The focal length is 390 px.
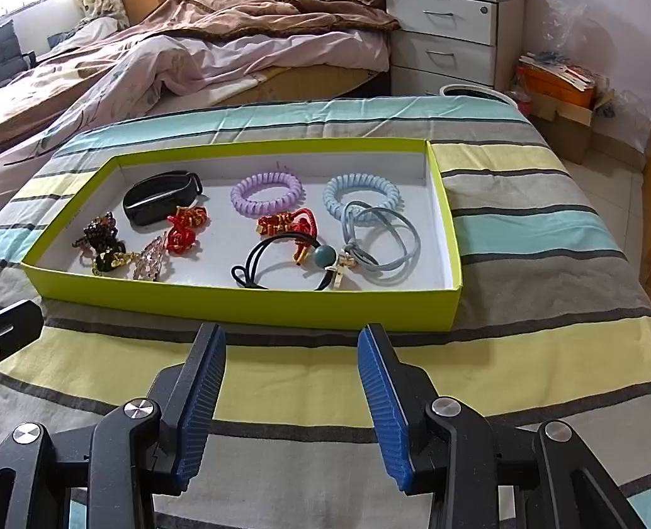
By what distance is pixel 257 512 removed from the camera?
13.6cm

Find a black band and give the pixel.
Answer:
[160,197]

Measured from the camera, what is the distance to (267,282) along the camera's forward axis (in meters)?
0.226

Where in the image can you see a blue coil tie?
(361, 193)

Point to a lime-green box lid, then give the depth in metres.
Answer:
[242,309], 0.195 metres

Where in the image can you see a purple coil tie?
[267,194]

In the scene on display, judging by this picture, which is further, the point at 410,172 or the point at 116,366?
the point at 410,172

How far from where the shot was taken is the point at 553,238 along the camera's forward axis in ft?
0.766

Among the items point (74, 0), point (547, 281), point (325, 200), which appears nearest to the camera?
point (547, 281)

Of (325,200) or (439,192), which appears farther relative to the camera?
(325,200)

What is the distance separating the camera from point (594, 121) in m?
1.189

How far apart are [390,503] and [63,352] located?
201 millimetres

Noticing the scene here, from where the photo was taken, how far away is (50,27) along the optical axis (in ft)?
6.026

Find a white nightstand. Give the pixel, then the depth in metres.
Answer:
(449, 36), 1.021 metres

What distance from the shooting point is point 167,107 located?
30.67 inches

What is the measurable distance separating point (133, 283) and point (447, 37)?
1217mm

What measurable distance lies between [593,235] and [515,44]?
1263mm

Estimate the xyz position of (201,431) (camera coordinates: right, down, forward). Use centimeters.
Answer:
(-2.9, 4.1, 8.4)

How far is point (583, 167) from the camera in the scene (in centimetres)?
118.4

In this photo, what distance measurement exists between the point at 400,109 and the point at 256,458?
0.359m

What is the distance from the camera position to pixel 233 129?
1.259 ft

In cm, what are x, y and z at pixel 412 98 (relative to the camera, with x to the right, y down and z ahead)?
(10.0, -18.2, 39.6)
